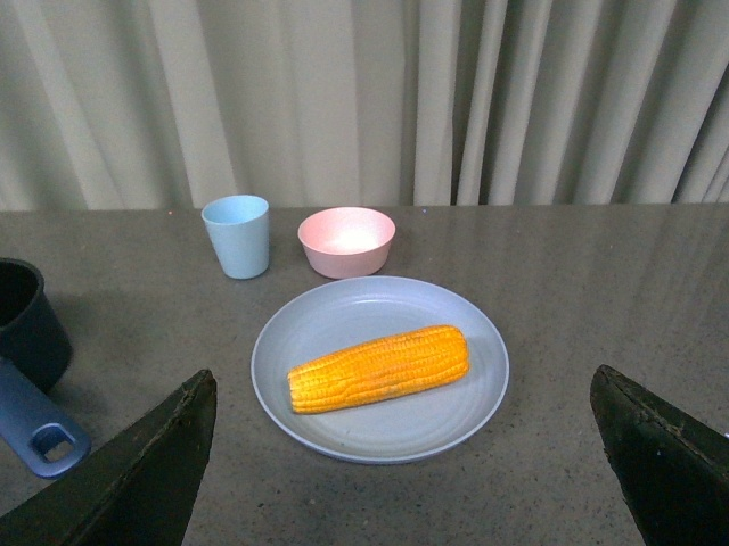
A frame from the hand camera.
Camera-wise, the surface at (551, 98) or the surface at (254, 452), which is closer?
the surface at (254, 452)
Is the surface at (628, 333) nearer to the camera than the surface at (456, 349), or the other way round?
the surface at (456, 349)
The surface at (424, 115) or the surface at (668, 437): which one is farther away from the camera?
the surface at (424, 115)
I want to know how far the surface at (357, 514) is from the camera.
about 12.2 inches
Say how far the surface at (668, 437) is from the surface at (254, 452).
about 12.9 inches
